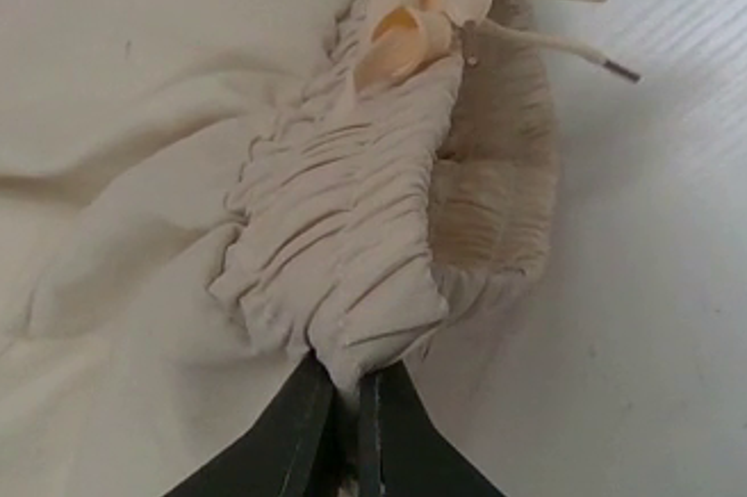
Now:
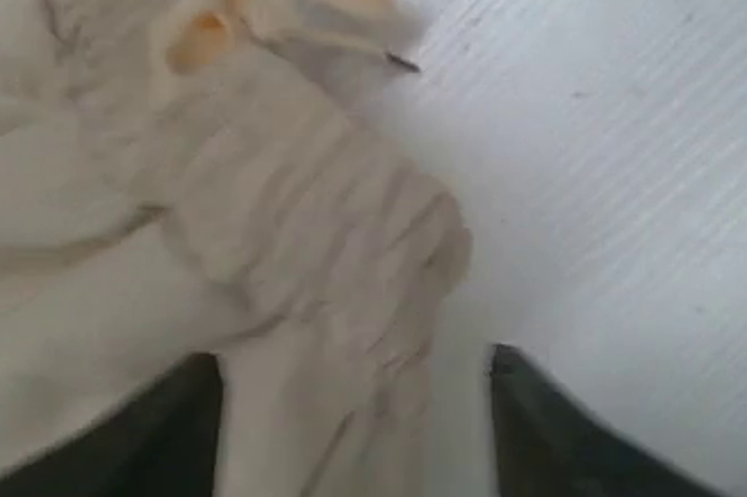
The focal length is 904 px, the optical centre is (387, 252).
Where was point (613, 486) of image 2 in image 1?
on the gripper
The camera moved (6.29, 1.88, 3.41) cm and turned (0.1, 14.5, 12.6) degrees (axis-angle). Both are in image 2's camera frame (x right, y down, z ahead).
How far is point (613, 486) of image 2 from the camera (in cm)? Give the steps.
Match in image 1: it moves with the camera, so can't triangulate
Depth ≈ 8.7 cm
